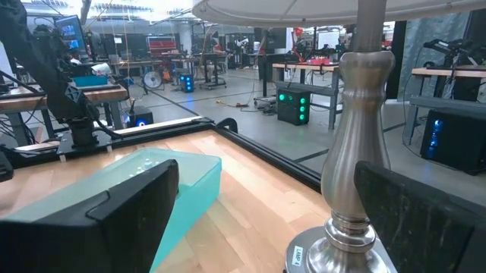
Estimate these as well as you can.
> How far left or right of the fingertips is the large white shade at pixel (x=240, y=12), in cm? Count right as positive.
-1.4
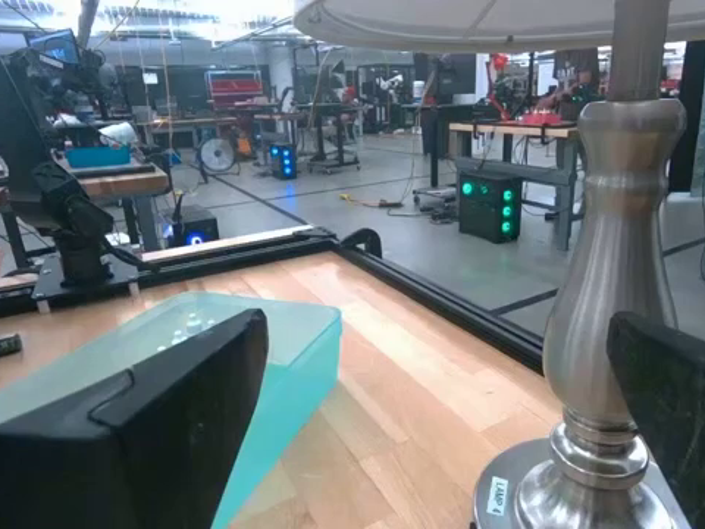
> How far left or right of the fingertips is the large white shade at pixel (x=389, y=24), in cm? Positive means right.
-1.2
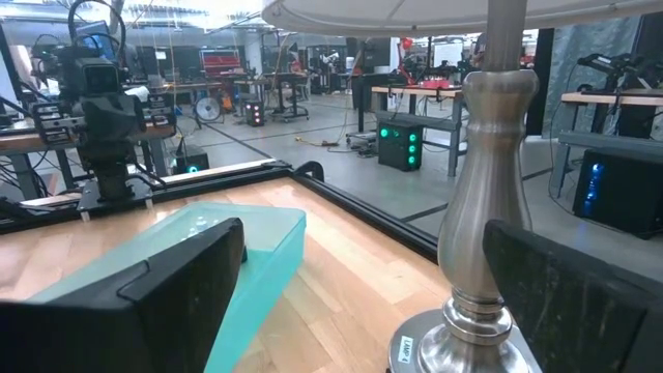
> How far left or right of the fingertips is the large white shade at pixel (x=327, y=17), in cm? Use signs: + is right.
-1.4
